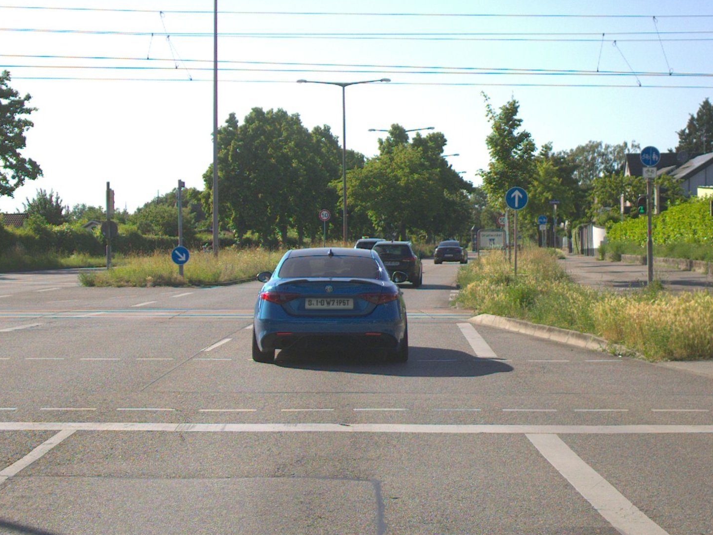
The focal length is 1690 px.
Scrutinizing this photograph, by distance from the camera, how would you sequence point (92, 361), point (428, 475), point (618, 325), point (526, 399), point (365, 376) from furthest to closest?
point (618, 325), point (92, 361), point (365, 376), point (526, 399), point (428, 475)

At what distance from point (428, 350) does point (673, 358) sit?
128 inches

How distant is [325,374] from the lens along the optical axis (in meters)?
18.4

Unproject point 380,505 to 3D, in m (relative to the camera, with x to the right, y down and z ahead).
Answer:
(0.14, 1.33, 9.51)

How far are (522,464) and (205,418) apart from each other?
3628 mm

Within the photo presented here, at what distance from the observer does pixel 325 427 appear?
1341cm

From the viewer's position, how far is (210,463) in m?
11.2

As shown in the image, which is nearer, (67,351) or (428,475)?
(428,475)

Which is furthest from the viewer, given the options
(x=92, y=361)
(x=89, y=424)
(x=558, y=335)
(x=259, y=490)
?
(x=558, y=335)

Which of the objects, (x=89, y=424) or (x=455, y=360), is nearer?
(x=89, y=424)

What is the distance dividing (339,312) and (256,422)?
218 inches

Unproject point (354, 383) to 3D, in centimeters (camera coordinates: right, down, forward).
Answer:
(-3, 118, 1738)

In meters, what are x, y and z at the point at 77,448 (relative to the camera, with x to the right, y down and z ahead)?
(-1.99, 1.27, 11.96)

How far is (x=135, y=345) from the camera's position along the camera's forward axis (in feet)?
75.2

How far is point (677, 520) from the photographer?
9292 mm

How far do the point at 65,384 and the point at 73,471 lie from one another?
20.7ft

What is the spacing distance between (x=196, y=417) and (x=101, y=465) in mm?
3112

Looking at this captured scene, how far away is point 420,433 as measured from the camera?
13138mm

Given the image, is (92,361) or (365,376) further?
(92,361)

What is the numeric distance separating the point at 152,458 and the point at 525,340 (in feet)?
45.1

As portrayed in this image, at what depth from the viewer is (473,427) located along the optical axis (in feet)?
44.4

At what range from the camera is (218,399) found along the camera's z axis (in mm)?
15584

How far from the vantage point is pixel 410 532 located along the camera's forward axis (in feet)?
28.2
